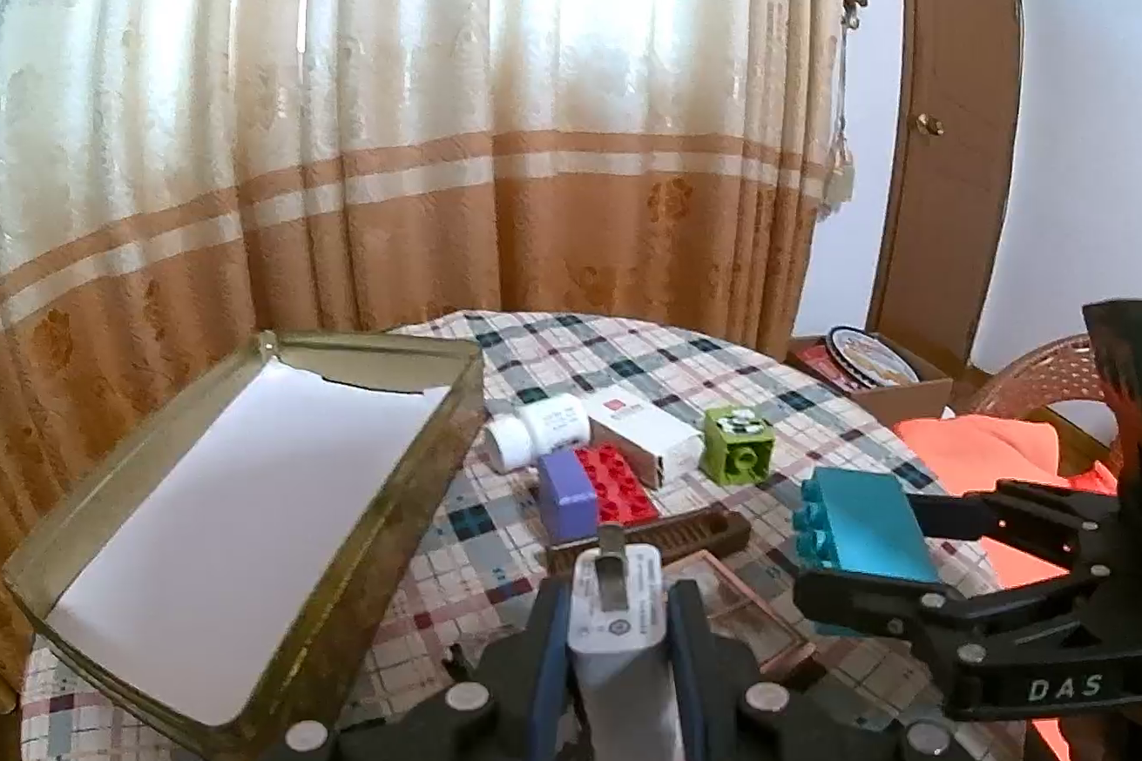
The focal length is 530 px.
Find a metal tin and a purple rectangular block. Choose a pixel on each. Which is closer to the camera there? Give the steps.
Metal tin: pixel (307, 681), depth ≈ 15.1 cm
Purple rectangular block: pixel (568, 500), depth ≈ 23.4 cm
Compare the depths: 15.1 < 23.4
Closer: metal tin
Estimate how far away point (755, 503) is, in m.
0.293
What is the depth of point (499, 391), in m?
0.394
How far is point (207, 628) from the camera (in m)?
0.182
